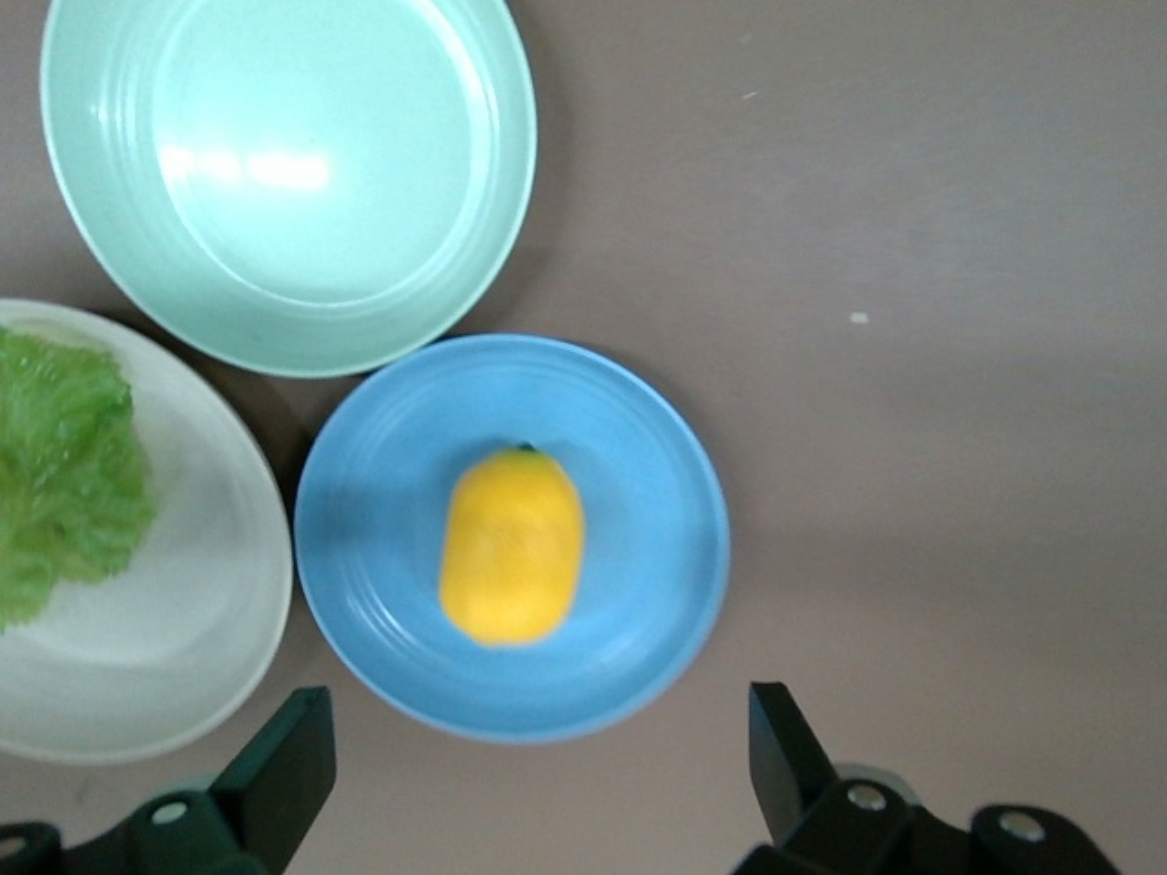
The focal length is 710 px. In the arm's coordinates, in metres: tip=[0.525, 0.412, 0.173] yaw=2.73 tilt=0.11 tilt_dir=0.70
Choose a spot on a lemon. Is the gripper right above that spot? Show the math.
Lemon: pixel (513, 547)
Spot straight below the gripper: (574, 517)
Gap right in the image ≈ -0.023 m
Gap up in the image ≈ -0.009 m
Image right, in the arm's axes = (cos(yaw), sin(yaw)) = (cos(2.73), sin(2.73)) = (-0.916, 0.400)
Image up, in the arm's axes = (-sin(yaw), cos(yaw)) = (-0.400, -0.916)
Move = gap right × image right + gap up × image up = -0.023 × (-0.916, 0.400) + (-0.009) × (-0.400, -0.916) = (0.025, -0.001) m
New position = tip + move = (0.525, 0.412) + (0.025, -0.001) = (0.550, 0.411) m
Length of the move = √(0.025² + (-0.001)²) = 0.025 m
Lined up (within 0.02 m)? 0.025 ≥ 0.02, so no
